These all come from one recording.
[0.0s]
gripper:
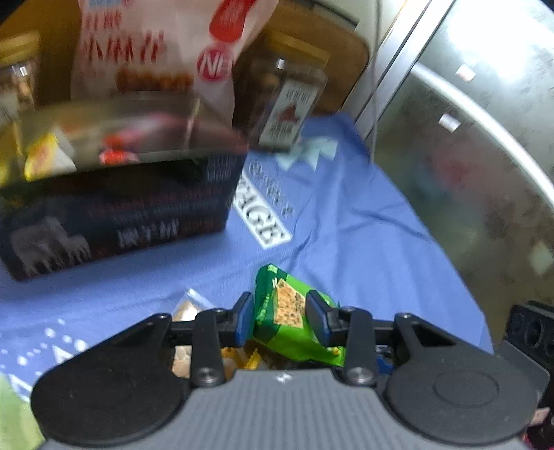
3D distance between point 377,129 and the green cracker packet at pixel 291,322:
519 millimetres
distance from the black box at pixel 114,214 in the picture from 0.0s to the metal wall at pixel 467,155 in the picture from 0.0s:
541 millimetres
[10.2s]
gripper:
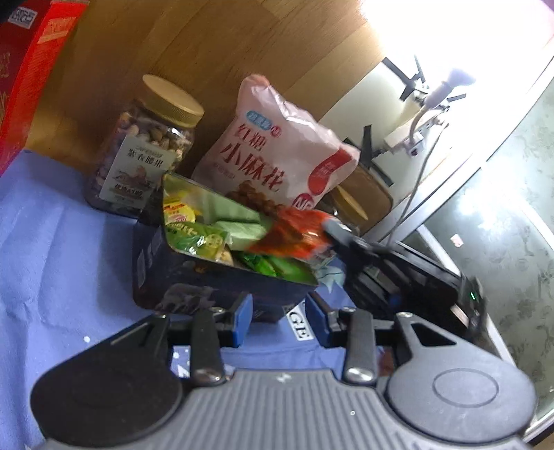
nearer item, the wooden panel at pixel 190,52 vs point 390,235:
the wooden panel at pixel 190,52
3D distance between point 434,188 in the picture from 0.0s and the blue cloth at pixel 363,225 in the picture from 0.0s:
264 millimetres
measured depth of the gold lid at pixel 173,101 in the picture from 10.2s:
218 millimetres
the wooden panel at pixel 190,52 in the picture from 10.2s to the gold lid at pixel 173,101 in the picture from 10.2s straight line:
91 millimetres
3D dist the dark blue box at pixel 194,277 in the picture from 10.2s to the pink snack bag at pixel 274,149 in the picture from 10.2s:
201 millimetres
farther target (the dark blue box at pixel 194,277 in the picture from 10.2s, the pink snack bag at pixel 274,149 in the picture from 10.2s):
the pink snack bag
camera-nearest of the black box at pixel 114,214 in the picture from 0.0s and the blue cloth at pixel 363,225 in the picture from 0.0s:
the black box
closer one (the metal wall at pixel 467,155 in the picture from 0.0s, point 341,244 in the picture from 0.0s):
point 341,244 in the picture from 0.0s
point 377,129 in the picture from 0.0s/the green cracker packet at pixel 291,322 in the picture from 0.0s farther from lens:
point 377,129 in the picture from 0.0s
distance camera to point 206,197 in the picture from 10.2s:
300 millimetres
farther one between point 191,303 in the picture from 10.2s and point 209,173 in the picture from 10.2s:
point 209,173 in the picture from 10.2s
